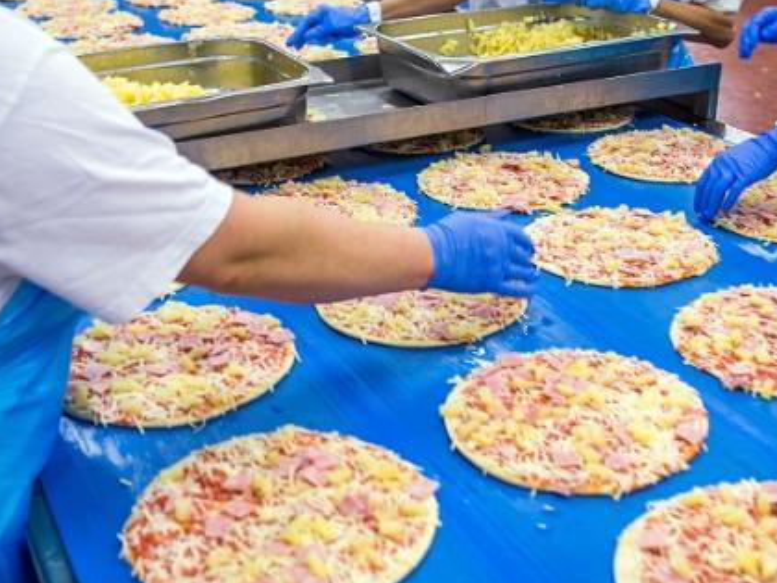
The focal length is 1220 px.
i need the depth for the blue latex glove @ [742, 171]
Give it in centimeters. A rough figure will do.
161 cm.

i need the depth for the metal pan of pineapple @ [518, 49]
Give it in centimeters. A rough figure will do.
197 cm.

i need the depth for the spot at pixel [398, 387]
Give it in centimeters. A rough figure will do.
128 cm.

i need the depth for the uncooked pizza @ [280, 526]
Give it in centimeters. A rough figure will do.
109 cm.

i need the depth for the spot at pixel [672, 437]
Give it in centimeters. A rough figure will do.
120 cm.

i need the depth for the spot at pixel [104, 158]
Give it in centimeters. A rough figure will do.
96 cm.

